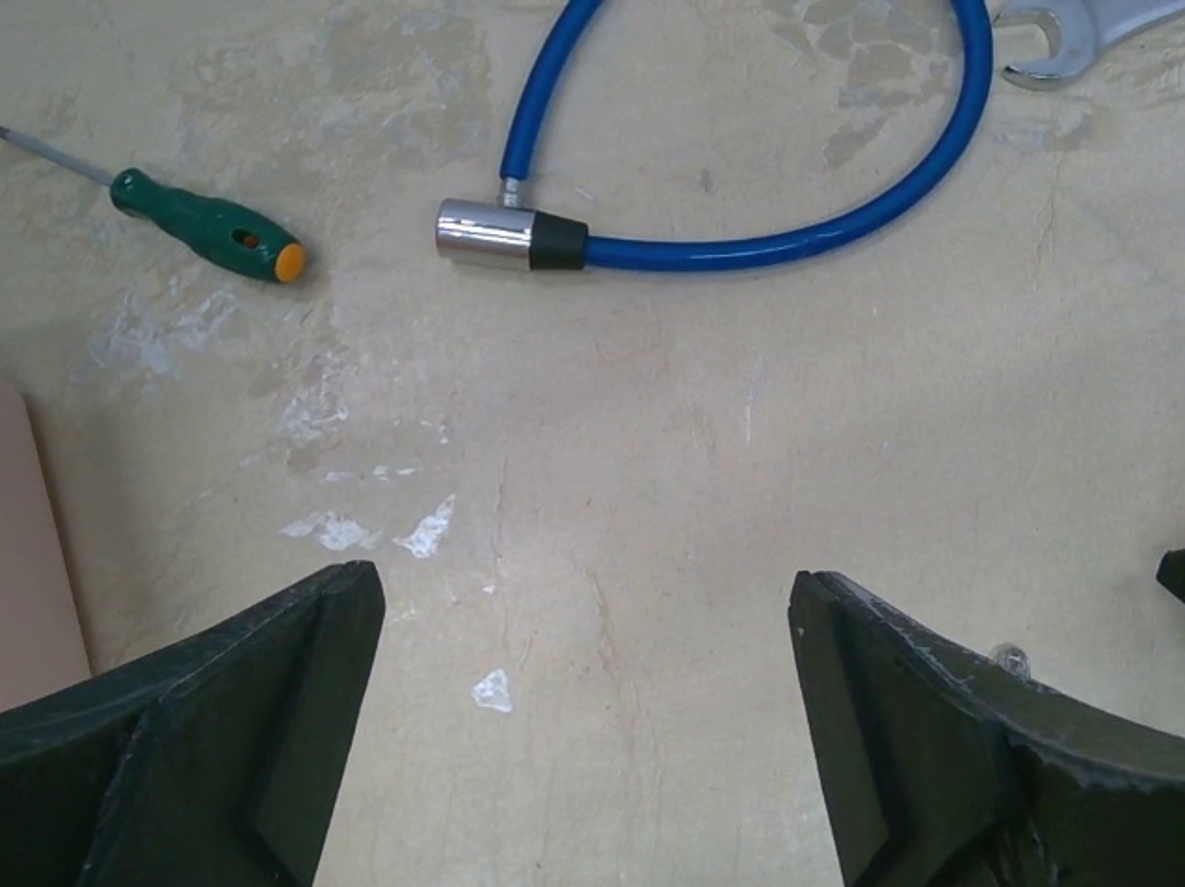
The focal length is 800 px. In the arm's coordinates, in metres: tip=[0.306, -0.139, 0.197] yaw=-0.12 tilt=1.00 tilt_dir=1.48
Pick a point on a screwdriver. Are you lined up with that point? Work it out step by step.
Screwdriver: at (233, 237)
Going straight down, the gripper lands at: (621, 582)
Offset right in the picture ≈ -0.158 m
Offset up in the picture ≈ 0.137 m
Picture right, in the arm's axes = (cos(yaw), sin(yaw)) = (cos(-0.12), sin(-0.12)) = (0.993, -0.120)
Picture up, in the arm's axes = (-sin(yaw), cos(yaw)) = (0.120, 0.993)
Move = offset right × picture right + offset up × picture up = -0.158 × (0.993, -0.120) + 0.137 × (0.120, 0.993) = (-0.140, 0.155) m
New position = tip + move = (0.306, -0.139) + (-0.140, 0.155) = (0.166, 0.016) m
Distance to move = √((-0.140)² + 0.155²) = 0.209 m
Lined up (within 0.02 m)? 0.209 ≥ 0.02, so no
